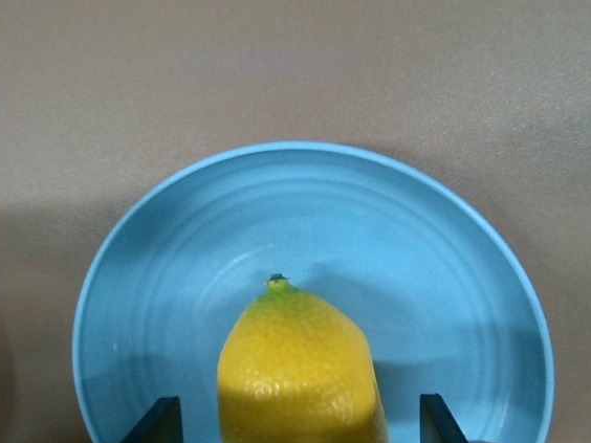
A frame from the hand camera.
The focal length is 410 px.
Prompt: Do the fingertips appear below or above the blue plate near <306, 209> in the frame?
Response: below

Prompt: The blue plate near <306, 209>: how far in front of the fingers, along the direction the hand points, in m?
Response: 0.012 m

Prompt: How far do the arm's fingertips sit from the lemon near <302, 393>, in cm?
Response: 3.9 cm

